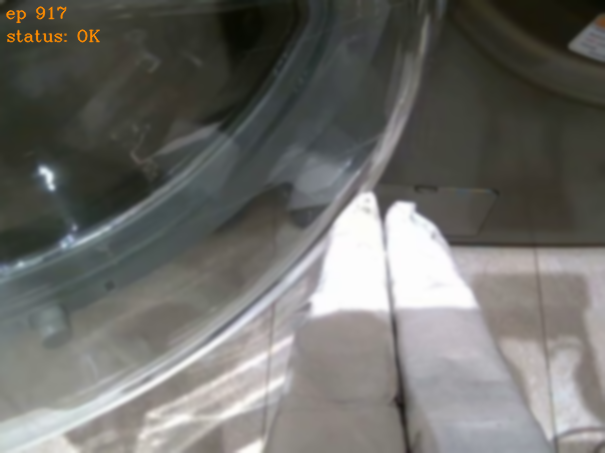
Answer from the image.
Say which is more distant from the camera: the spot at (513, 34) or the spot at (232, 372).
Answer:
the spot at (232, 372)
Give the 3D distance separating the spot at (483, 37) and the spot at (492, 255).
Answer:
approx. 36.4 cm
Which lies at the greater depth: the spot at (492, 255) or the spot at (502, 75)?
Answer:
the spot at (492, 255)
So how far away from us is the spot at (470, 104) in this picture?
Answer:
approx. 54.5 cm
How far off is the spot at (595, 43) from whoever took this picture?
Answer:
approx. 51.5 cm
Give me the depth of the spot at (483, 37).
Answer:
approx. 48.9 cm
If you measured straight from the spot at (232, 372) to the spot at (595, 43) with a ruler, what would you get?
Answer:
approx. 50.7 cm
